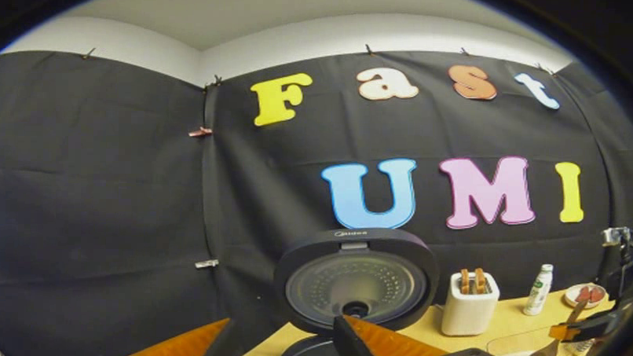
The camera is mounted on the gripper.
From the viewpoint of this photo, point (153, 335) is 609 millimetres away.
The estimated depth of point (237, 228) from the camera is 1008 millimetres.
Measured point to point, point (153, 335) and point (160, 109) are 1065 millimetres apart.
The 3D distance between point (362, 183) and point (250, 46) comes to 1187 millimetres.
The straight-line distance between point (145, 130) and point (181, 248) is 575 millimetres.
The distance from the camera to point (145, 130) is 828 millimetres.
